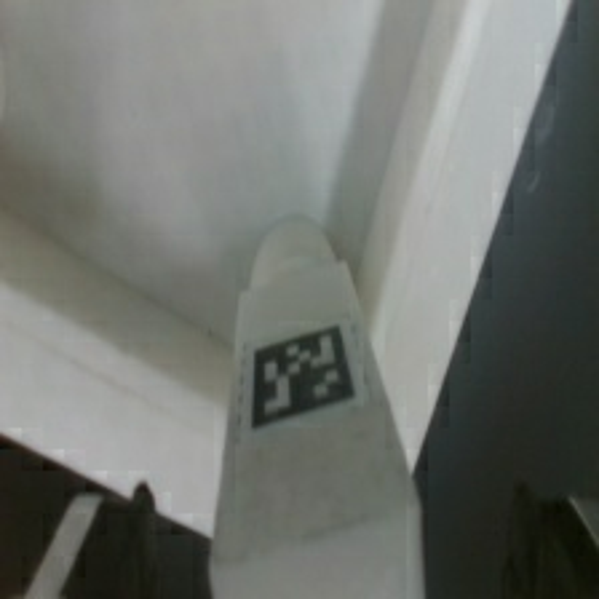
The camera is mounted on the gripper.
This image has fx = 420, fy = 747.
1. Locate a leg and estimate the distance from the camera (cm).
x=311, y=402, 8.3 cm
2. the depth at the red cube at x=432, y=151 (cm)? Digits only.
not in frame
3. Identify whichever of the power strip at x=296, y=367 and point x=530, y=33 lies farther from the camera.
power strip not visible
